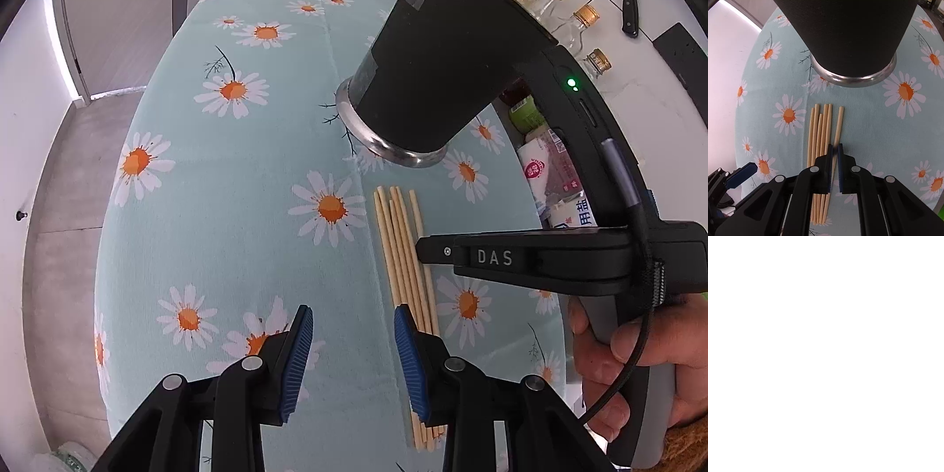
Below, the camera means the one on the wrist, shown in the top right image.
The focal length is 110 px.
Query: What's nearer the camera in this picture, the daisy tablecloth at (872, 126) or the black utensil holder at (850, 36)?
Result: the black utensil holder
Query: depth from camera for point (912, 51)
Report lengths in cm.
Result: Roughly 10.4 cm from the viewpoint.
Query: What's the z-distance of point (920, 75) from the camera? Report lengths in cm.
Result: The depth is 10.1 cm.
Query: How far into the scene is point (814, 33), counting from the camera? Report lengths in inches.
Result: Roughly 2.3 in.
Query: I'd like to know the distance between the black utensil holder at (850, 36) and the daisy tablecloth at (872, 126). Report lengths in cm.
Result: Close to 9.6 cm.
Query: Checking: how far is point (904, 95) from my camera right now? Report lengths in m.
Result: I'd estimate 0.109 m.
